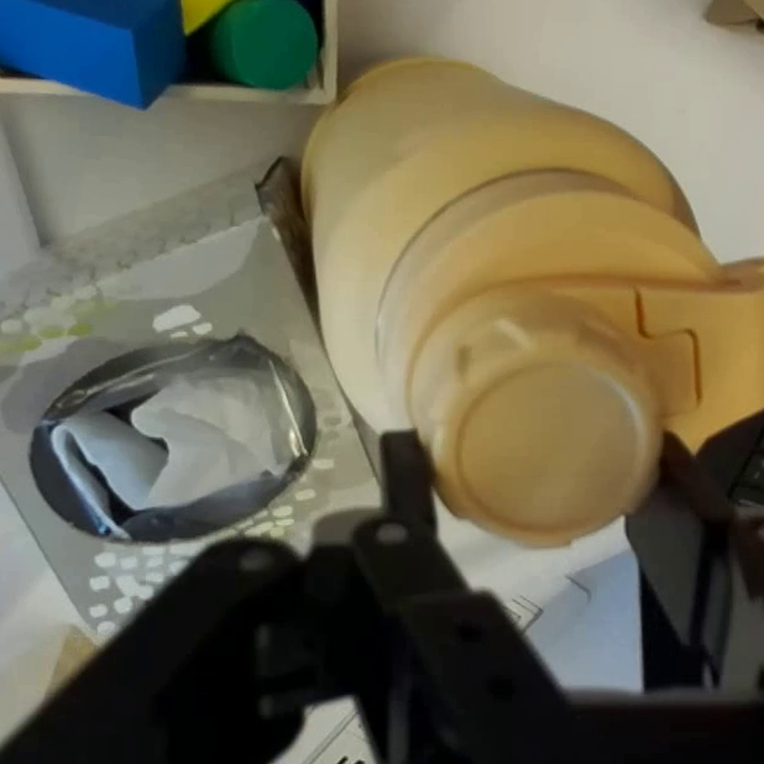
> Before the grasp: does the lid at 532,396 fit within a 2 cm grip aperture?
nope
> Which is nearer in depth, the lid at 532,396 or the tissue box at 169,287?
the lid
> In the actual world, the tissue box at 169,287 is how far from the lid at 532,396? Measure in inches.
approximately 5.9 in
